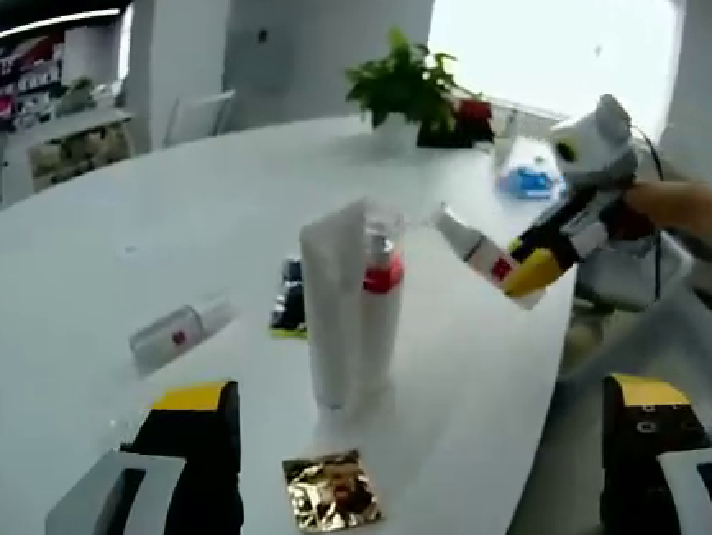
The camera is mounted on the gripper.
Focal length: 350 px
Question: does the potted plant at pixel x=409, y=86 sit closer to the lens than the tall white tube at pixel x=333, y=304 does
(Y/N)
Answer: N

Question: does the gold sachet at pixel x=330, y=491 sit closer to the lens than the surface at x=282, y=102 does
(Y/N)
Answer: Y

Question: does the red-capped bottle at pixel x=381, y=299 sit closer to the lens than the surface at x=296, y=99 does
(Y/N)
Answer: Y

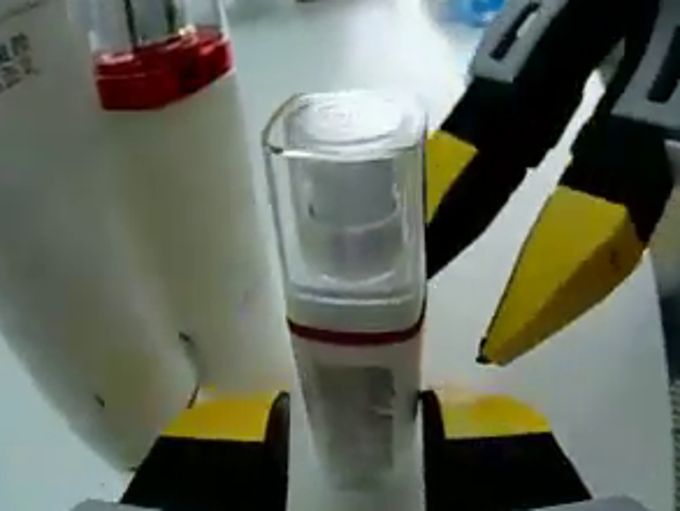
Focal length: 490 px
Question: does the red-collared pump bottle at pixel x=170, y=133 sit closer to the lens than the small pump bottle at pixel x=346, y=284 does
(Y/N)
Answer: N

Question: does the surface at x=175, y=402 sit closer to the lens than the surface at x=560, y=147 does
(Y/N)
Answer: Y

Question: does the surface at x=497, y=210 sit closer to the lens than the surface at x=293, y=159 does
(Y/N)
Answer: N

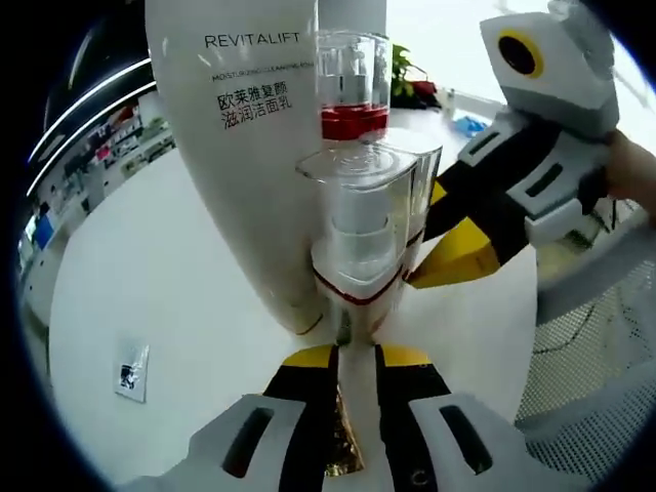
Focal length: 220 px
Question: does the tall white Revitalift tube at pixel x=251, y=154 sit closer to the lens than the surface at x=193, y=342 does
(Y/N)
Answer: Y

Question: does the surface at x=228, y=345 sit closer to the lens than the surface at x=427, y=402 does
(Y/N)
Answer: N

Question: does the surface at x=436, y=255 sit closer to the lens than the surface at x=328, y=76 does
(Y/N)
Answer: N

